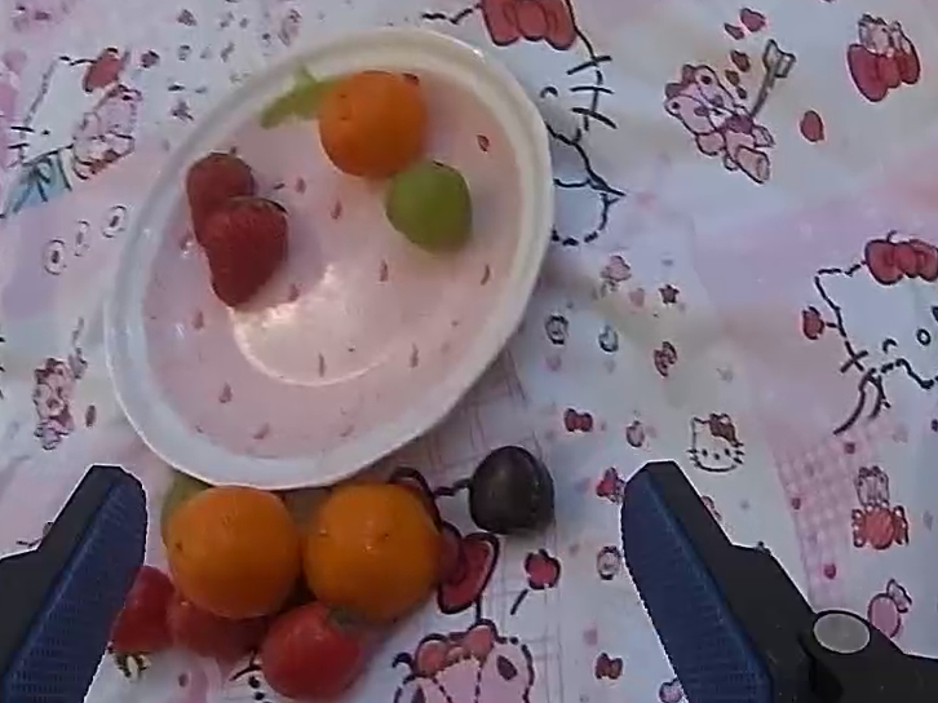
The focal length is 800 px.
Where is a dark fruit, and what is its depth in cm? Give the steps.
Pixel: (512, 485)
Endpoints: (511, 446), (511, 533)
Span in pixels = 533 - 446 = 87 px
True span ≈ 2.6 cm
Depth = focal length * true span / span in pixels = 800 * 2.6 / 87 = 23.9 cm
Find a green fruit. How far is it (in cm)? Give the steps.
Pixel: (425, 199)
Endpoints: (428, 160), (428, 248)
Span in pixels = 248 - 160 = 88 px
True span ≈ 3.2 cm
Depth = focal length * true span / span in pixels = 800 * 3.2 / 88 = 29.1 cm
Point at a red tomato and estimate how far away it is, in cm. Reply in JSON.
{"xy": [310, 654], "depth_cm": 21.0}
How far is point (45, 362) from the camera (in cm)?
37.9
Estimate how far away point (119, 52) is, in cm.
46.3
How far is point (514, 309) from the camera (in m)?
0.246
